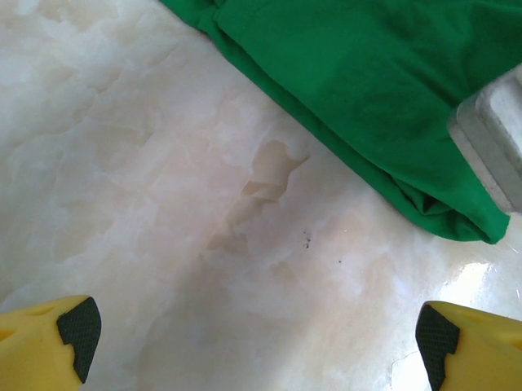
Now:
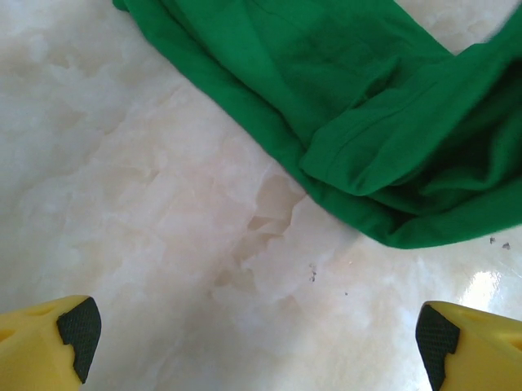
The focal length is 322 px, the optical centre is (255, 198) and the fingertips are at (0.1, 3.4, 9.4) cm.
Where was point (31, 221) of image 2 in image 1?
[20, 179]
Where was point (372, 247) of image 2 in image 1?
[369, 216]
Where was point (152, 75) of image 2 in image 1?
[147, 33]
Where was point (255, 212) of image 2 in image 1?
[251, 176]
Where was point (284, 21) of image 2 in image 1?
out of view
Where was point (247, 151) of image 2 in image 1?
[245, 114]
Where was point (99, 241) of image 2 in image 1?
[90, 201]
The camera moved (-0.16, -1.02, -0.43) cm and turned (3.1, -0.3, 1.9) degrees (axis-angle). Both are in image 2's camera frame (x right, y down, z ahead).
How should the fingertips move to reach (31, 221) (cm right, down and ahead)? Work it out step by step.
Match in image 1: (20, 179)
Lens distortion: small
Without the rotation = (20, 179) rotated by (-3.1, 0.3, -1.9) degrees = (23, 204)
Shift in y = 204 - 221 = -17 px
Pixels from centre = 204 - 198 = 6 px
Depth = (focal length × move down - pixels from centre × move ahead) / shift = (322 × (-1.02) - 6 × (-0.43)) / (-17) = (-328.44 - (-2.58)) / (-17) = -325.86 / (-17) = 19.2 cm
Right of the camera ≈ -13.6 cm
Down from the camera ≈ 1.4 cm
From the fingertips = (right, down, depth) - fingertips = (-13.6, 1.4, 19.2) - (0.1, 3.4, 9.4) = (-13.7, -2.0, 9.8) cm
Would closing now pinch that exact spot? no
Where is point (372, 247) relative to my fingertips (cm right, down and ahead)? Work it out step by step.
Match in image 1: (369, 216)
Lens distortion: small
Without the rotation = (369, 216) rotated by (-3.1, 0.3, -1.9) degrees = (372, 230)
Shift in y = 230 - 247 = -17 px
Pixels from centre = 230 - 198 = 32 px
Depth = (focal length × move down - pixels from centre × move ahead) / shift = (322 × (-1.02) - 32 × (-0.43)) / (-17) = (-328.44 - (-13.76)) / (-17) = -314.68 / (-17) = 18.5 cm
Right of the camera = (x - centre x) × depth / focal length = (372 - 255) × 18.5 / 322 = 6.7 cm
Down from the camera = (y - centre y) × depth / focal length = (247 - 198) × 18.5 / 322 = 2.8 cm
From the fingertips = (right, down, depth) - fingertips = (6.7, 2.8, 18.5) - (0.1, 3.4, 9.4) = (6.6, -0.6, 9.1) cm
Would closing now pinch that exact spot? no
